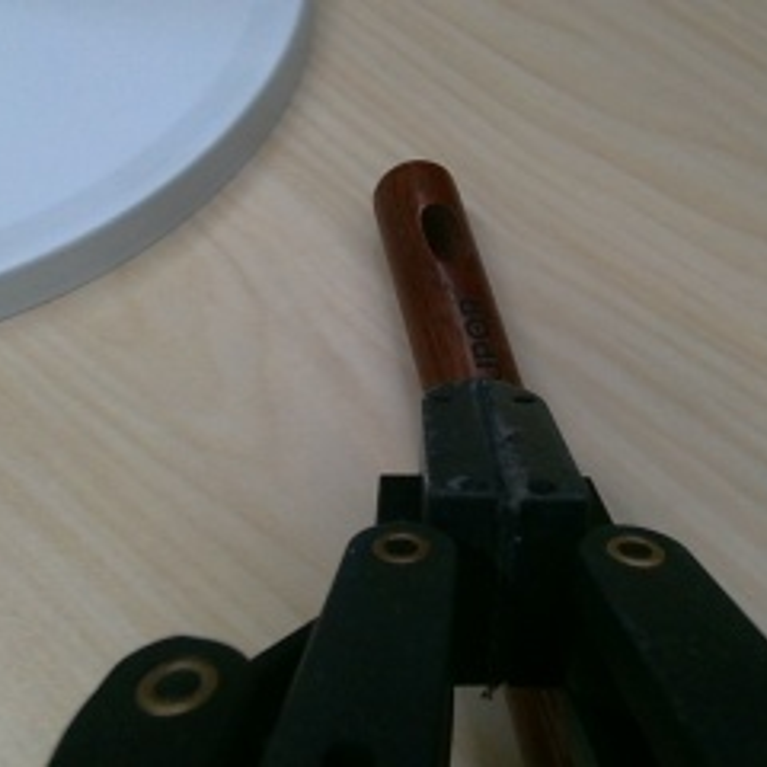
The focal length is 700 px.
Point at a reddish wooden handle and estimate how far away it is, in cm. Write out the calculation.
Position in the image: (452, 324)
Edge pixels: (398, 294), (480, 266)
Span in the image = √((480 − 398)² + (294 − 266)²) = 87 px
True span ≈ 1.5 cm
Distance from the camera = focal length × true span / span in the image = 700 × 1.5 / 87 = 12.1 cm
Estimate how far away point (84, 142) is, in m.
0.15
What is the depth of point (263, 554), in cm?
12.4
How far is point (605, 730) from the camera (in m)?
0.07
